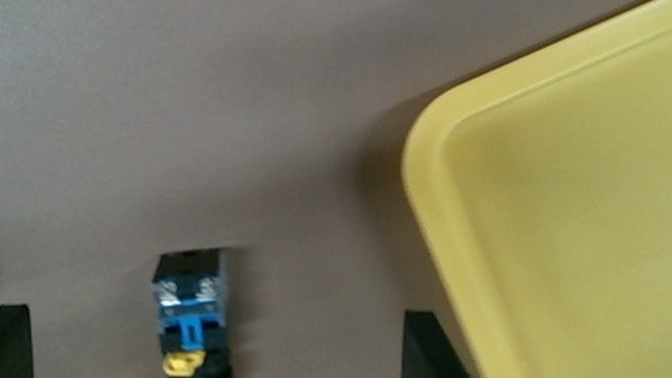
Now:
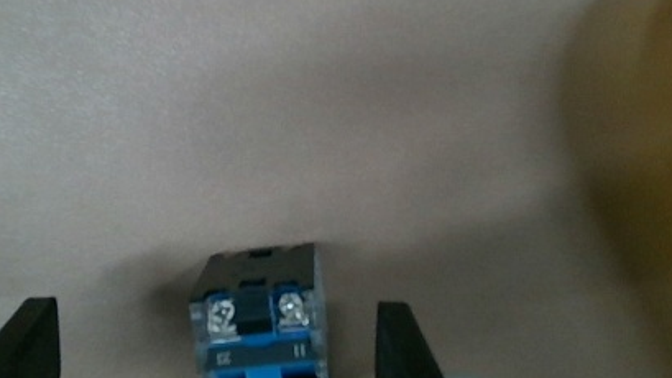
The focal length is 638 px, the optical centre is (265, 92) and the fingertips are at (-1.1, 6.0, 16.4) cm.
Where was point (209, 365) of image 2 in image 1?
[161, 316]
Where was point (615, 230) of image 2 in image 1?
[386, 241]
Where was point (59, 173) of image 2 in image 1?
[69, 205]
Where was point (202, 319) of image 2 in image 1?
[158, 291]
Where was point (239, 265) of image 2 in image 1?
[177, 261]
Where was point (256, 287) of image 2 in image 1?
[187, 274]
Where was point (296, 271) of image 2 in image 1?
[208, 266]
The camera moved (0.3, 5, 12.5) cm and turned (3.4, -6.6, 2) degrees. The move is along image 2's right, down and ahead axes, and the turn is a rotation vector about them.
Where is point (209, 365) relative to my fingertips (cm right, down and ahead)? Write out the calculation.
Same point in image 1: (161, 316)
Lens distortion: small
Corrected for the turn = (161, 316) rotated by (-3.4, 6.6, -2) degrees = (242, 359)
Parallax in x = 242 − 209 = 33 px
Pixels from centre = 242 − 265 = -23 px
Depth = (focal length × move right − pixels from centre × move ahead) / parallax = (638 × 0.3 − (-23) × 12.5) / 33 = (191.4 − (-287.5)) / 33 = 478.9 / 33 = 14.5 cm
Right of the camera = (x − centre x) × depth / focal length = (209 − 265) × 14.5 / 638 = -1.3 cm
Down from the camera = (y − centre y) × depth / focal length = (365 − 92) × 14.5 / 638 = 6.2 cm
Offset = (right, down, depth) − fingertips = (-1.3, 6.2, 14.5) − (-1.1, 6.0, 16.4) = (-0.2, 0.2, -1.9) cm
Would the fingertips close on that exact spot? yes
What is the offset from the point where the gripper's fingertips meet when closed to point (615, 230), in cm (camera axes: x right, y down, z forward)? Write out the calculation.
Same point in image 1: (386, 241)
Lens distortion: small
Corrected for the turn = (386, 241) rotated by (-3.4, 6.6, -2) degrees = (473, 281)
Parallax in x = 473 − 615 = -142 px
Pixels from centre = 473 − 265 = 208 px
Depth = (focal length × move right − pixels from centre × move ahead) / parallax = (638 × 0.3 − 208 × 12.5) / (-142) = (191.4 − 2600) / (-142) = -2408.6 / (-142) = 17.0 cm
Right of the camera = (x − centre x) × depth / focal length = (615 − 265) × 17.0 / 638 = 9.3 cm
Down from the camera = (y − centre y) × depth / focal length = (230 − 92) × 17.0 / 638 = 3.7 cm
Offset = (right, down, depth) − fingertips = (9.3, 3.7, 17.0) − (-1.1, 6.0, 16.4) = (10.4, -2.3, 0.6) cm
Would the fingertips close on that exact spot? no
